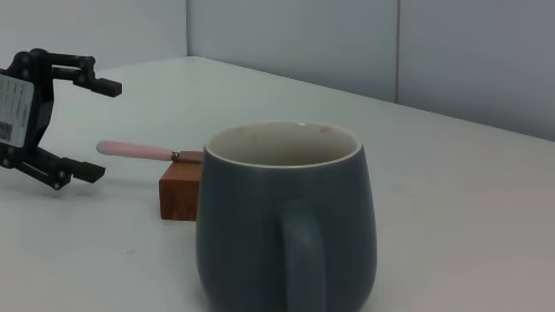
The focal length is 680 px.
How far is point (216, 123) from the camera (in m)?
0.699
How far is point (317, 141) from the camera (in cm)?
36.2
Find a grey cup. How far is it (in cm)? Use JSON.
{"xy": [288, 240], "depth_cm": 28.9}
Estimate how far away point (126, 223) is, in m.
0.467
